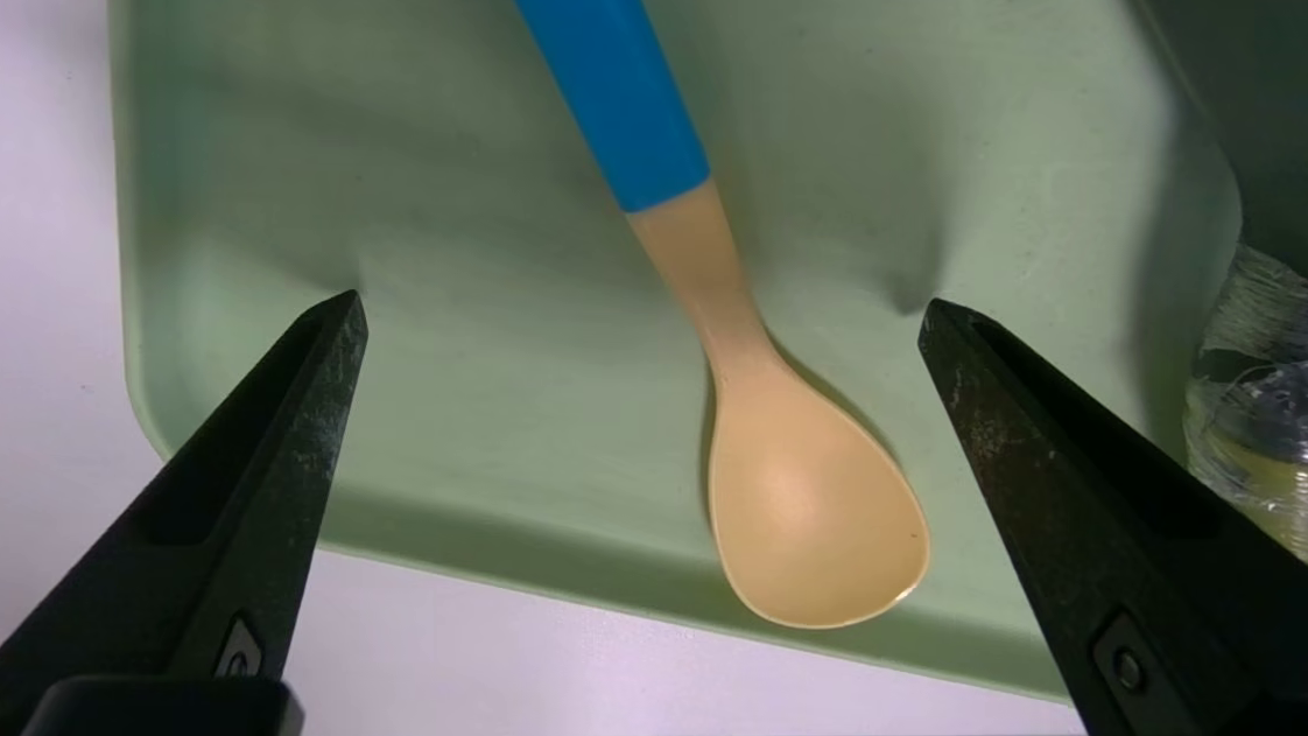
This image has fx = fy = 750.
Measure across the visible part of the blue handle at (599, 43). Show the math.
Real size ≈ 1.4 cm
Opposite edges: (550, 68), (647, 20)
Apparent size = √((647 - 550)² + (68 - 20)²) = 108 px
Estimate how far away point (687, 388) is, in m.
0.143
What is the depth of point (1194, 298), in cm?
13.0
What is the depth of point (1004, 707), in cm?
19.8
